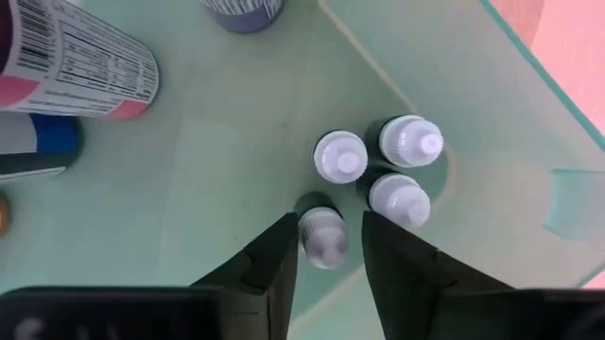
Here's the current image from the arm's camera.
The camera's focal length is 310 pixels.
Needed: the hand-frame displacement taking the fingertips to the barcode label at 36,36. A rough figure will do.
Move 72mm left, 61mm up and 21mm back.
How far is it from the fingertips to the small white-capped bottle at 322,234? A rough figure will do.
13mm from the fingertips.
